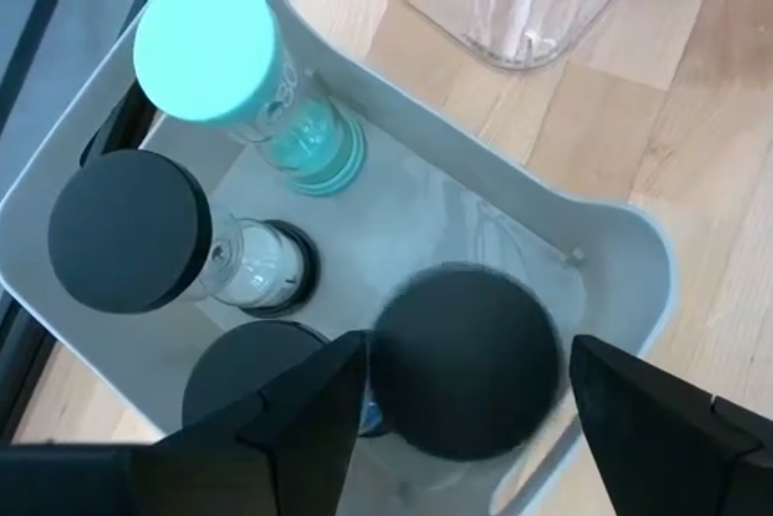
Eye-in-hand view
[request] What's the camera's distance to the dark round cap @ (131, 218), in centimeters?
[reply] About 12.9 cm.
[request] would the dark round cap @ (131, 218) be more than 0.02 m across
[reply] Yes.
